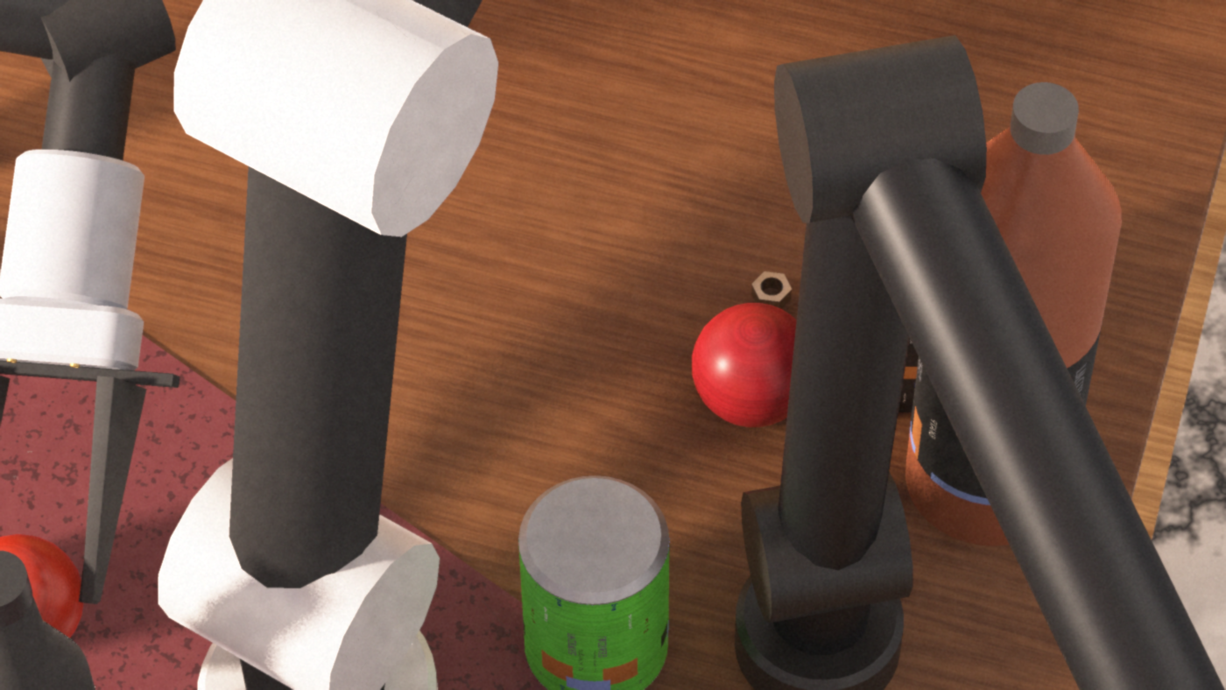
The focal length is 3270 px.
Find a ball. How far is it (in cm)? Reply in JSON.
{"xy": [746, 364], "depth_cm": 172.4}
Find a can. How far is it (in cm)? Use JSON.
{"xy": [595, 586], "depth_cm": 158.6}
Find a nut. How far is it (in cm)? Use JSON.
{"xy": [774, 283], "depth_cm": 182.3}
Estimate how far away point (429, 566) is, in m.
1.560
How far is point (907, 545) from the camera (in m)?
1.584
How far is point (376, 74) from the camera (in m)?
1.300
